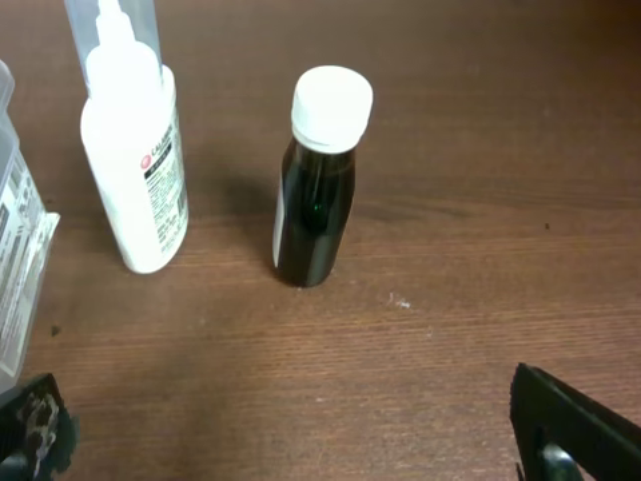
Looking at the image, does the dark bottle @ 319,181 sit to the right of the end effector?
Yes
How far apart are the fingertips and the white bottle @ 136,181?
11.9 cm
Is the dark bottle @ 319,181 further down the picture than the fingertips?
No
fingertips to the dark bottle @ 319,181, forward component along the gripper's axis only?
10.3 cm
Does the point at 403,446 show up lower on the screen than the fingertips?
Yes
